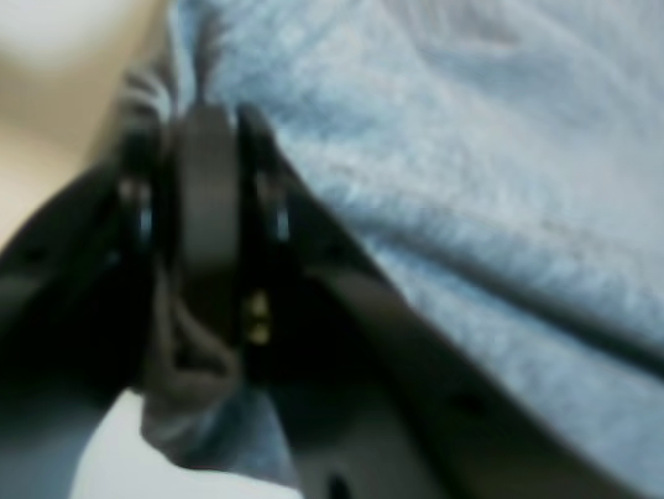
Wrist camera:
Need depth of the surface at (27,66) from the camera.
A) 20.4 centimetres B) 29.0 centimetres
B
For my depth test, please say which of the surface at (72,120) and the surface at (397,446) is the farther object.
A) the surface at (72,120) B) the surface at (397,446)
A
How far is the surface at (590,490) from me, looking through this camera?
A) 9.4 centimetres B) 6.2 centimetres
B
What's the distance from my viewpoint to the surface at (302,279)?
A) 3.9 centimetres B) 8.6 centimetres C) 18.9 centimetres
B
